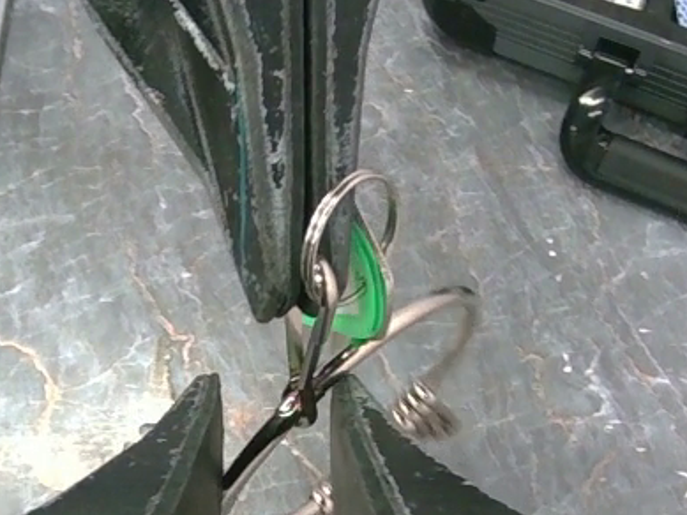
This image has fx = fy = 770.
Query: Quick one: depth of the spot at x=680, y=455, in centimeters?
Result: It's 34.0 cm away.
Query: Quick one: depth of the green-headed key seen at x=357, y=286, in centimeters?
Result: It's 12.9 cm away.
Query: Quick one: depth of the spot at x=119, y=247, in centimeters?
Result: It's 37.5 cm away.
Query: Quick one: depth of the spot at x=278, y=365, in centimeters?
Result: It's 34.9 cm away.
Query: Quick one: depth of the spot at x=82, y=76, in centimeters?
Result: It's 42.6 cm away.
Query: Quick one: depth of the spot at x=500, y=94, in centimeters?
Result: It's 43.4 cm away.
